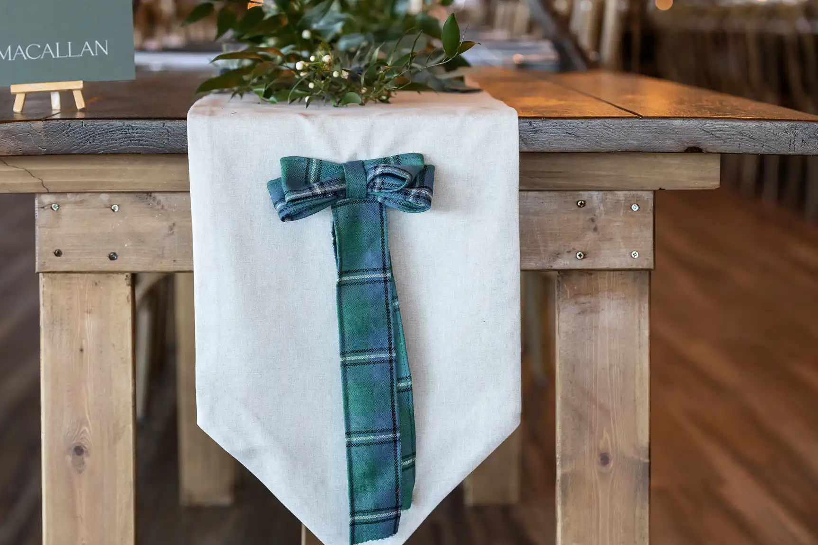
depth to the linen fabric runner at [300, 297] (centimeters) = 163.3
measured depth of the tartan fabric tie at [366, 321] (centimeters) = 161.2
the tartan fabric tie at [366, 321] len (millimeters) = 378
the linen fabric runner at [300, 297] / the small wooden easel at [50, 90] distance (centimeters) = 36.9
